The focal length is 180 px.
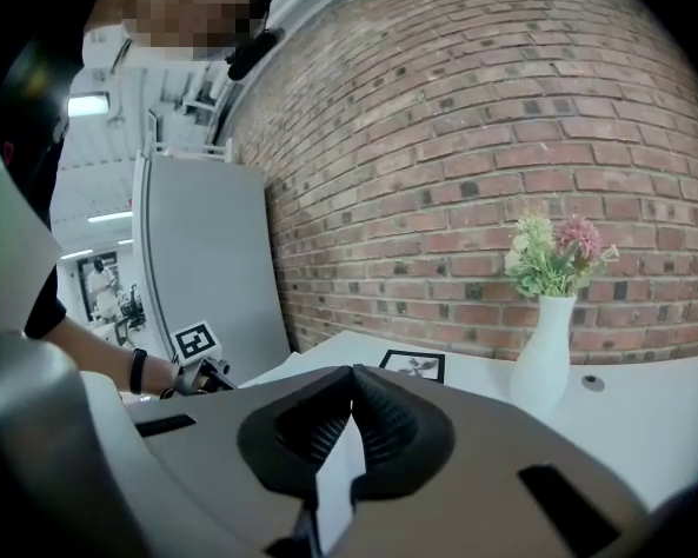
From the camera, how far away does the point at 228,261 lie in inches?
26.32

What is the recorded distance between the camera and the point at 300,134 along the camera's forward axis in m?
0.642

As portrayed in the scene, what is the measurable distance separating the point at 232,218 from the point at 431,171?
773 mm

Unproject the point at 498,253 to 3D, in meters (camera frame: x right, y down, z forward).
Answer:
(0.337, -0.056, 0.327)

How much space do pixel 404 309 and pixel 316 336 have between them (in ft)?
1.635

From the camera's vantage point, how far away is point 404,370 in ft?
1.252

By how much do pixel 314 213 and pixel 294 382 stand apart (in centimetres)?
67.6

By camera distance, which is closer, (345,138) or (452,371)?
(452,371)

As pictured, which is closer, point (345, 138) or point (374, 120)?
point (374, 120)

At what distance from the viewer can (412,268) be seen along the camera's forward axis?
47.0 centimetres

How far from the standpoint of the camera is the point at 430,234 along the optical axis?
1.377ft

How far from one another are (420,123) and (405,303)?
50.9cm

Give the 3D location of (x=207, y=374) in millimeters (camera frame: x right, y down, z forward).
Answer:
(-212, 145, 207)

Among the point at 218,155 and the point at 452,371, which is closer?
the point at 452,371

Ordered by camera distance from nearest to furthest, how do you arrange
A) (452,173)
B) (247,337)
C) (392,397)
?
(392,397) → (452,173) → (247,337)

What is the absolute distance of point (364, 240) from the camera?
1.807 feet

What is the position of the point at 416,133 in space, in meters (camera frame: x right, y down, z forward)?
(0.178, -0.388, 0.375)

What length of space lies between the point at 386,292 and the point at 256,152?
3.907ft

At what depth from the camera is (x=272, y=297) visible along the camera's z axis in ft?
2.742

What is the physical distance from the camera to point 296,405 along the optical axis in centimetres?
6.2

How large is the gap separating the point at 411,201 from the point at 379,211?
0.099 meters

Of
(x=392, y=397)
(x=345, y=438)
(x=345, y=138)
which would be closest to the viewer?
(x=392, y=397)

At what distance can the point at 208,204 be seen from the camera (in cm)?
58.6
